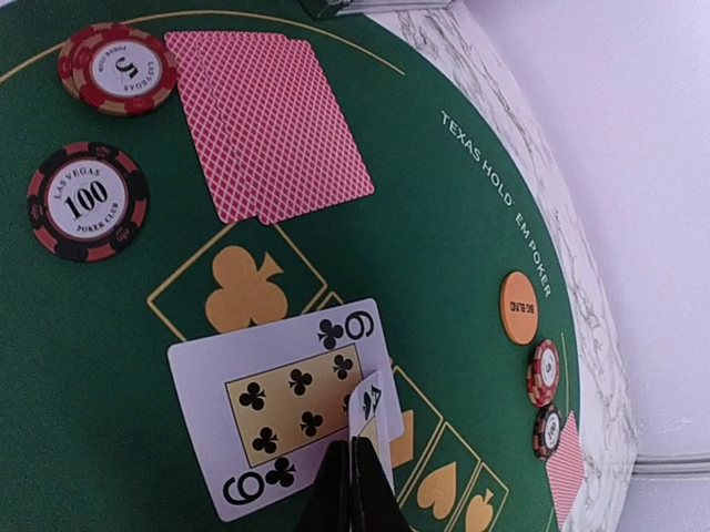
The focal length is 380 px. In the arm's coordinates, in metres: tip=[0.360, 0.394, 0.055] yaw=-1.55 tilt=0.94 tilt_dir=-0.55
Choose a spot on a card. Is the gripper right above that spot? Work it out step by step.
Card: at (262, 390)
Going straight down, the gripper lands at: (283, 437)
Offset right in the picture ≈ -0.009 m
Offset up in the picture ≈ 0.016 m
Picture right, in the arm's axes = (cos(yaw), sin(yaw)) = (cos(-1.55), sin(-1.55)) = (0.021, -1.000)
Picture up, in the arm's axes = (-sin(yaw), cos(yaw)) = (1.000, 0.021)
Move = offset right · picture right + offset up · picture up = -0.009 · (0.021, -1.000) + 0.016 · (1.000, 0.021) = (0.016, 0.009) m
Goal = tip + move = (0.360, 0.394) + (0.016, 0.009) = (0.376, 0.403) m
Distance to move = √(0.016² + 0.009²) = 0.018 m
Lined up (within 0.02 m)? 0.018 < 0.02, so yes
